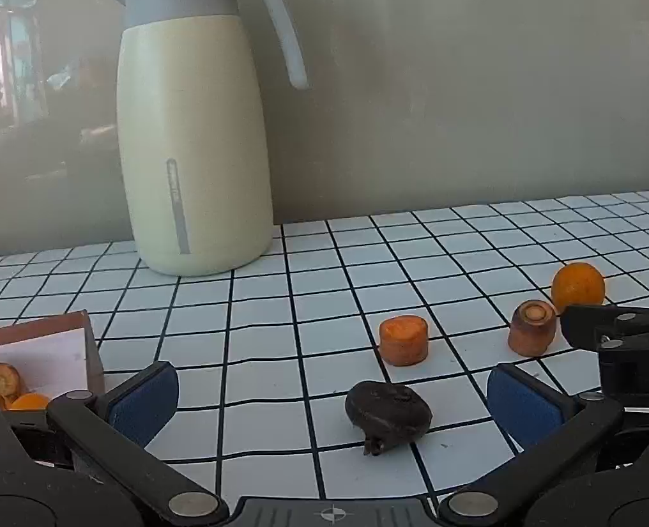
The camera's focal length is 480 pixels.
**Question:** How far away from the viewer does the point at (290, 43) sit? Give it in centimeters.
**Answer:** 35.9 centimeters

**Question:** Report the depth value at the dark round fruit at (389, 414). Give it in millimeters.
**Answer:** 209 millimeters

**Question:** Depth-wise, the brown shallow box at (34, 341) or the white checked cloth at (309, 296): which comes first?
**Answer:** the brown shallow box

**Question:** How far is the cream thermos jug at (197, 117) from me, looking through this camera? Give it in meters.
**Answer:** 0.351 meters

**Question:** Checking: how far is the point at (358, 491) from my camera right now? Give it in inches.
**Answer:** 7.7 inches

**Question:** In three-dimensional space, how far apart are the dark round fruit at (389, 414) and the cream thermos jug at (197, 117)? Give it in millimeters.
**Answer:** 264 millimeters

